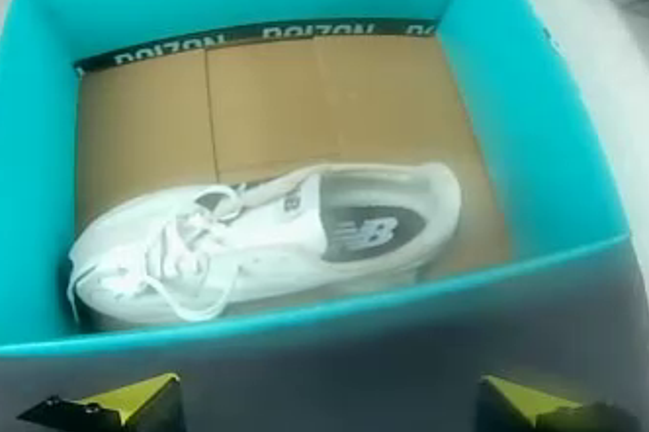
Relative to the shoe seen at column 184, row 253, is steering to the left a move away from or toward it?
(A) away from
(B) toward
(B) toward
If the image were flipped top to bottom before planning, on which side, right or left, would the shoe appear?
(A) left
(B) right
(A) left
